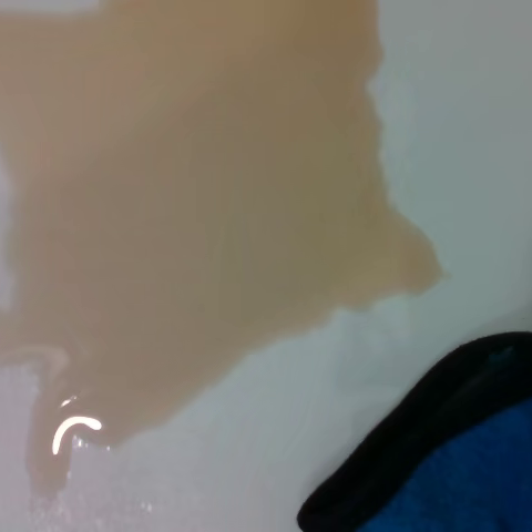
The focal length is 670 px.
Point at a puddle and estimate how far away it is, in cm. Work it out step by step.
Pixel: (204, 212)
Opposite edges: (10, 254), (380, 165)
Apparent size = sqrt((380 - 10)^2 + (254 - 165)^2) = 381 px
Physical size: about 10.3 cm
Distance = focal length * physical size / apparent size = 670 * 10.3 / 381 = 18.1 cm
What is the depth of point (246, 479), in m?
0.174
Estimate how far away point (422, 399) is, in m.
0.179
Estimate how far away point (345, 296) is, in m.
0.184
